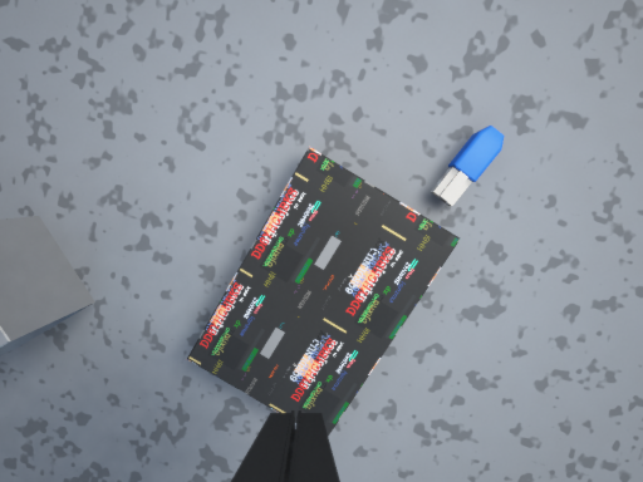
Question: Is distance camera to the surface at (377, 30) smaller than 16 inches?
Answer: Yep.

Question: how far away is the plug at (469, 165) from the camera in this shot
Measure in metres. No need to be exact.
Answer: 0.18 metres.

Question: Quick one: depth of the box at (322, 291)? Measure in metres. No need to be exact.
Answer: 0.18 metres.

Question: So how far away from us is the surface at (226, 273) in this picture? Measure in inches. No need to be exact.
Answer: 8 inches.

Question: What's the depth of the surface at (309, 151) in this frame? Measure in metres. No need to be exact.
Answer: 0.17 metres.

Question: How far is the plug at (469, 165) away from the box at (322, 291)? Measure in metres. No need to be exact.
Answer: 0.09 metres.

